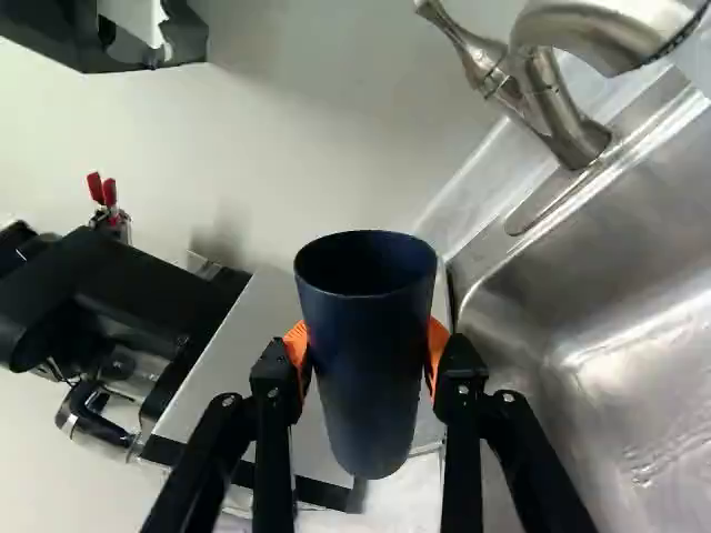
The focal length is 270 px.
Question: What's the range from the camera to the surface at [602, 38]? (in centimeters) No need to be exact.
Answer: 12 cm

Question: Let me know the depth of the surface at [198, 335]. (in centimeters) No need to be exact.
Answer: 45 cm

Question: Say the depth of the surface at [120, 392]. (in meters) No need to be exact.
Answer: 0.53 m

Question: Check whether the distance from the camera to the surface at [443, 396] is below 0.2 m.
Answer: Yes

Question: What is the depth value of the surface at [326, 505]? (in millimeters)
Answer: 371 mm

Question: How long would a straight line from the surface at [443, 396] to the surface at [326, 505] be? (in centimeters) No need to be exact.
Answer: 38 cm

